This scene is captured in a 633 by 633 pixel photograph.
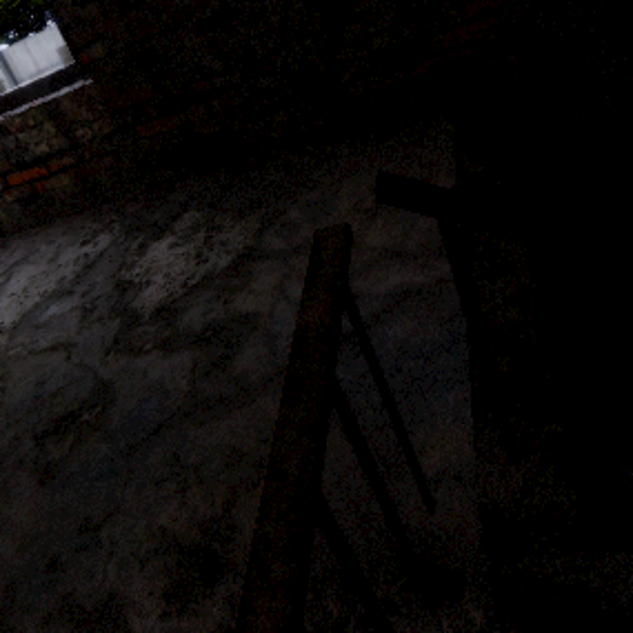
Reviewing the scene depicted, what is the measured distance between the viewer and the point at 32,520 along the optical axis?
2235 mm

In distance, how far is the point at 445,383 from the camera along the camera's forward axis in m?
2.15

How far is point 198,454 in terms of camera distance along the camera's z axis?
7.33 feet

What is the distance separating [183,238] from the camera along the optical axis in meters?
3.47

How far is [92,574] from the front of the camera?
1.98 meters

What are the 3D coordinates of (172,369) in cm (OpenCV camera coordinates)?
(-56, 20, 264)

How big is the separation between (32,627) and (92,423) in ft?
2.68

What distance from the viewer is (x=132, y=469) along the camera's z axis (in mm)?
2277

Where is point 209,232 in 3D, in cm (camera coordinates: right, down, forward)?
(-53, -41, 342)

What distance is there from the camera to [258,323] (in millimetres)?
2690

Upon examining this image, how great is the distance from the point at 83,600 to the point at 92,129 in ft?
9.15

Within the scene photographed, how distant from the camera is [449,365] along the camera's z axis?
2.20 meters

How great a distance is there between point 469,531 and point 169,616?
780 mm

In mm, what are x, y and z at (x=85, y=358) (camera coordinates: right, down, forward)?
(-995, 179, 2914)

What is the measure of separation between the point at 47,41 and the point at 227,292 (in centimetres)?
1881

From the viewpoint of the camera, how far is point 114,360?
2.82 meters
